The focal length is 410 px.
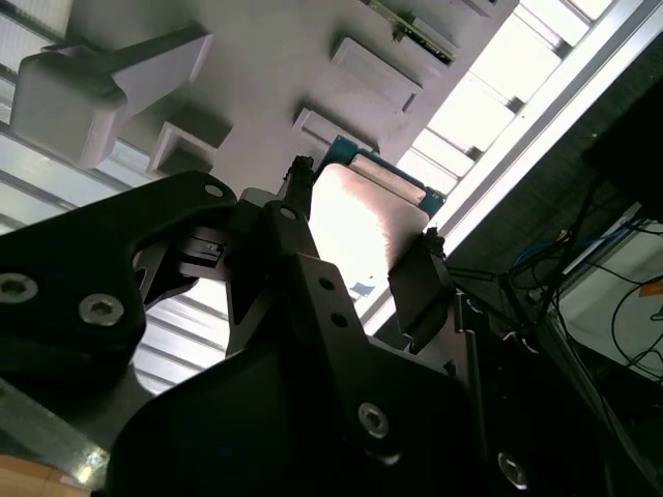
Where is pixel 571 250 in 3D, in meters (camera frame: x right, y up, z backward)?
(0.658, -0.009, -1.112)

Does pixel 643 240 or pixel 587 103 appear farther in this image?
pixel 643 240

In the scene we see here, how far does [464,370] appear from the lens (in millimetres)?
87

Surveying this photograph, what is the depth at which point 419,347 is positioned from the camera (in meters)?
0.123

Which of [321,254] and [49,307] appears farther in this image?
[321,254]

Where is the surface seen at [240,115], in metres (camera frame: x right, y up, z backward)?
(-0.058, 0.086, -0.270)

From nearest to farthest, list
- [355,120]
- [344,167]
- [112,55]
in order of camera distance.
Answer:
1. [344,167]
2. [112,55]
3. [355,120]

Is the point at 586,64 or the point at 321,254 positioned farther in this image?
the point at 586,64

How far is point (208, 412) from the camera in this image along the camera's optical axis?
61 mm

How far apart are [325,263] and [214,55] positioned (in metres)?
0.210

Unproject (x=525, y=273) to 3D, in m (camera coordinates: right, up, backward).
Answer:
(0.617, -0.086, -1.289)

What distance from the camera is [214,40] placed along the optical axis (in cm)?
24.6

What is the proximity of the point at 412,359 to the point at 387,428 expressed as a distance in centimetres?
2.7

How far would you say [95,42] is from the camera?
0.816 ft

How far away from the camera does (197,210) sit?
9.7cm

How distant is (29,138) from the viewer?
0.137 metres

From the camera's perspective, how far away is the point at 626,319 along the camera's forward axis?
51.51 inches

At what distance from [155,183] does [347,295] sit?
0.053 meters

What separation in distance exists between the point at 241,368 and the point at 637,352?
1739 millimetres

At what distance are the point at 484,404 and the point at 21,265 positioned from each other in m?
0.083

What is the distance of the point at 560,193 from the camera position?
1.219 m

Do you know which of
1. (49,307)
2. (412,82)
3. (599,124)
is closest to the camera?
(49,307)

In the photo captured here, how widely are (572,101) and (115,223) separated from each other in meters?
0.287
